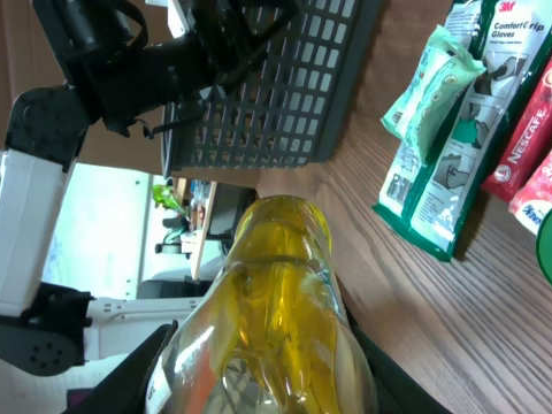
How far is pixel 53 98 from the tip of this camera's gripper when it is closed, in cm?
31.8

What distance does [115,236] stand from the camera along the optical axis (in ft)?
9.18

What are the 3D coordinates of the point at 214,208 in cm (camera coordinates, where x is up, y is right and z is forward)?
(-1.2, -42.0, 252.1)

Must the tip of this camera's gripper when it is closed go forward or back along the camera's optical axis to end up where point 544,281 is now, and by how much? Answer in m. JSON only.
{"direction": "forward", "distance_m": 0.213}

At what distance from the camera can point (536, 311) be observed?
1.020 feet

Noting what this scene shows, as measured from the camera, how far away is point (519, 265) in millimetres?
327

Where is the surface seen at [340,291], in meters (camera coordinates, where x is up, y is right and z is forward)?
(-0.132, 0.101, 0.587)

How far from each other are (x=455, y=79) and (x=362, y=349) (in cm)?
35.1

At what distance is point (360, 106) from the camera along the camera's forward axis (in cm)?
58.2

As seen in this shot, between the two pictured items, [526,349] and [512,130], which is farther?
[512,130]

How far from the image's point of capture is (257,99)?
55.4cm

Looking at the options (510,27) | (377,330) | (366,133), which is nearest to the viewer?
(510,27)

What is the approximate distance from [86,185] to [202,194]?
100.6 cm

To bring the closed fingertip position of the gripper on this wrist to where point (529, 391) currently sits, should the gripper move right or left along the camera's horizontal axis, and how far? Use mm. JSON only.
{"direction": "right", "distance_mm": 210}

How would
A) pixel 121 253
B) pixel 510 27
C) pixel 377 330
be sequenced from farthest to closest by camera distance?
pixel 121 253
pixel 377 330
pixel 510 27

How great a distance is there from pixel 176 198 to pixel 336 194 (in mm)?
1930

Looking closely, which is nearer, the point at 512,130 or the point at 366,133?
the point at 512,130

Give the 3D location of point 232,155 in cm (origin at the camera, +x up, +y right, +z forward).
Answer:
(8.1, -6.9, 58.9)

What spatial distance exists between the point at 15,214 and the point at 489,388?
463mm

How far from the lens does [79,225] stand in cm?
267.9

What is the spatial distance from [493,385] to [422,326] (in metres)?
0.10

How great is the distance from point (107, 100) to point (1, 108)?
693mm

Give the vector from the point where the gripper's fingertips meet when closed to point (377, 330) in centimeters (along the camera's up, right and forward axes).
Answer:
(-12.9, 13.8, 40.3)

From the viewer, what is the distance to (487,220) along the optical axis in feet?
1.19

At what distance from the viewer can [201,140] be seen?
21.88 inches

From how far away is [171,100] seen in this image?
1.208 feet

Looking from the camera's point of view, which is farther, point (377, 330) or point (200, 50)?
point (377, 330)
